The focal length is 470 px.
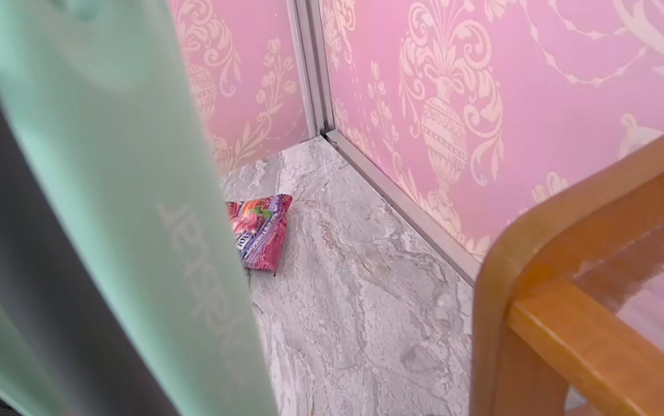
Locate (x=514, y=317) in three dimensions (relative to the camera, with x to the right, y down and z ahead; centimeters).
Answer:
(4.8, 2.7, 13.4)

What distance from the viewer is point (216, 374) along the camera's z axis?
0.224 feet

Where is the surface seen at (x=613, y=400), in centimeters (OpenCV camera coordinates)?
(6.1, 3.9, 11.4)

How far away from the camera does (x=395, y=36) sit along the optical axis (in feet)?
1.800

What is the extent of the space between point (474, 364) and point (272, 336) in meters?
0.370

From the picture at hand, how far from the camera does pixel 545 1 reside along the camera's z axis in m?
0.350

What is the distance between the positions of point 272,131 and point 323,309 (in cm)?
39.3

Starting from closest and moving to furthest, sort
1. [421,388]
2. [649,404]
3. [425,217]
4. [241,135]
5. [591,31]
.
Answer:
[649,404] → [591,31] → [421,388] → [425,217] → [241,135]

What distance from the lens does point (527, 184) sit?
0.444 m

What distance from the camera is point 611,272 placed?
0.475 feet

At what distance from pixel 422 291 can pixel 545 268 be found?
0.399 meters

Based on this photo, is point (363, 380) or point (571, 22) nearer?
point (571, 22)

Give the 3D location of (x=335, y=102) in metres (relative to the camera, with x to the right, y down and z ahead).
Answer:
(0.003, -0.168, 0.799)

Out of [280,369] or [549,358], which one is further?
[280,369]

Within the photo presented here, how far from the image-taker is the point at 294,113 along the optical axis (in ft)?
2.722

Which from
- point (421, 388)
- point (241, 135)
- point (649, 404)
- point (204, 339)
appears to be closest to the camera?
point (204, 339)

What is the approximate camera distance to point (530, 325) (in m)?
0.130

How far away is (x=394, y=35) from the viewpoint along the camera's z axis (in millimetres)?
552

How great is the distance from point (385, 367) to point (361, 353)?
0.087 ft

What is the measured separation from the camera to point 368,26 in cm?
59.4

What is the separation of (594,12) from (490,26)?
0.098 meters

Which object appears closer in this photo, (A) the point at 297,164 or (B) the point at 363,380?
(B) the point at 363,380

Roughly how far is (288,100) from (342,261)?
34.6 cm
